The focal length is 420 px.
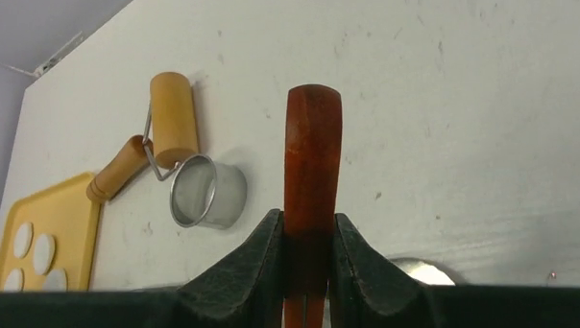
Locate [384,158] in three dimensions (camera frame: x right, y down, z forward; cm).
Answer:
(6.1, -0.3, 26.7)

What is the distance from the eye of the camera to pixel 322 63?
327mm

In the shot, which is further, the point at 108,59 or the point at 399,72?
the point at 108,59

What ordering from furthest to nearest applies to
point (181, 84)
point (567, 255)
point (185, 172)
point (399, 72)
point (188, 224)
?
point (181, 84) → point (185, 172) → point (188, 224) → point (399, 72) → point (567, 255)

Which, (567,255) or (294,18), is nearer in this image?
(567,255)

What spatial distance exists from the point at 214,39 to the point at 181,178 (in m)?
0.166

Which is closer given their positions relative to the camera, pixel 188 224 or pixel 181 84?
pixel 188 224

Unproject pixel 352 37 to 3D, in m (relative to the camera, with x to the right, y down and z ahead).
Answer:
(0.048, -0.095, 0.312)

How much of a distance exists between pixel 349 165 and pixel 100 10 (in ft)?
2.010

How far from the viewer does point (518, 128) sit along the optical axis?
0.215 metres

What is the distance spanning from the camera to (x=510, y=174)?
21.2 cm

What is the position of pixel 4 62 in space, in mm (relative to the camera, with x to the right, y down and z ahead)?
(-569, -202, 862)

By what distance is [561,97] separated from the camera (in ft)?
0.671

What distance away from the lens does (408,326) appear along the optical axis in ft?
0.135

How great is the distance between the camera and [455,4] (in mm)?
260

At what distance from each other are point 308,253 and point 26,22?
830mm

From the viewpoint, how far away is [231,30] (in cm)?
42.6

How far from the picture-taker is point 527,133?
212mm

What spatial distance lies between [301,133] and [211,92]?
13.20 inches

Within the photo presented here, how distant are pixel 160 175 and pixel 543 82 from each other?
1.148 feet

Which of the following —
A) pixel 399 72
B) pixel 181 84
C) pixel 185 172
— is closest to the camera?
pixel 399 72

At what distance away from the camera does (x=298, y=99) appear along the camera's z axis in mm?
105

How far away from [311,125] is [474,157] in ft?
0.524
